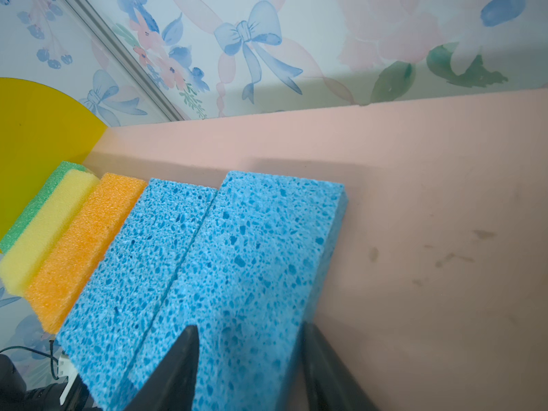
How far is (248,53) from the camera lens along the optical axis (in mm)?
426

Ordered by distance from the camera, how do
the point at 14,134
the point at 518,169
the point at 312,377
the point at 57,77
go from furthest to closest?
the point at 57,77 → the point at 14,134 → the point at 518,169 → the point at 312,377

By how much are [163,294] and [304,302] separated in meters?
0.078

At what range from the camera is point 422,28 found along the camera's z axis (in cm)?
29.2

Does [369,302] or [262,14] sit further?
[262,14]

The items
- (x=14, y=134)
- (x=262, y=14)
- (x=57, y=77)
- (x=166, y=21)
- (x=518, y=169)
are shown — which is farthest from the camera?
(x=57, y=77)

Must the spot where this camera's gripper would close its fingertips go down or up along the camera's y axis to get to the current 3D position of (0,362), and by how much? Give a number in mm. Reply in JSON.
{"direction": "down", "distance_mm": 144}

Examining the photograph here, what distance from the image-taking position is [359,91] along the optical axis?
39.2 cm

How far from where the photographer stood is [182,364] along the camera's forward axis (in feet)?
0.229

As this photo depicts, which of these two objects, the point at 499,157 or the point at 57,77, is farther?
the point at 57,77

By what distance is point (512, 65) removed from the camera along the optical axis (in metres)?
0.288

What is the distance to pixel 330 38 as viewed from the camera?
1.129ft

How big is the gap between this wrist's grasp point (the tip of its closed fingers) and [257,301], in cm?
1.4

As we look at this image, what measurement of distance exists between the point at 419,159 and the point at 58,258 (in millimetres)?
259

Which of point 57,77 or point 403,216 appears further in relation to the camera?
point 57,77

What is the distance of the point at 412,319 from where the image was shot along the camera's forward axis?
0.304 feet

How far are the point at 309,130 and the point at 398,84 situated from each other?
0.909ft

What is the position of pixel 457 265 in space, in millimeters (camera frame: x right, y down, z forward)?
(69, 21, 96)

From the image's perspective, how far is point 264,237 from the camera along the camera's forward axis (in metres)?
0.115

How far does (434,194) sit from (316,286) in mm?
66

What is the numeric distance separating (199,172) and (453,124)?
16.3 centimetres

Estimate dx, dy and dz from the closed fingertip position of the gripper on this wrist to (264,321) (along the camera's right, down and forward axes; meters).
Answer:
(0.007, -0.005, 0.003)

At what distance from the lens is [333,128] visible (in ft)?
0.500

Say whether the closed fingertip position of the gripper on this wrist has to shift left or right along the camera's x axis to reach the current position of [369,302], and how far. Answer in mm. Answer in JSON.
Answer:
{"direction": "right", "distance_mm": 50}

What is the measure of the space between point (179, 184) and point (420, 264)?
0.147 meters

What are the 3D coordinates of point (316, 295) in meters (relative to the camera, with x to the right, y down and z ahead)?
(0.018, 0.037, 0.104)

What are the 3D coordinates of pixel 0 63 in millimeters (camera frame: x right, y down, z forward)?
(-553, -271, 406)
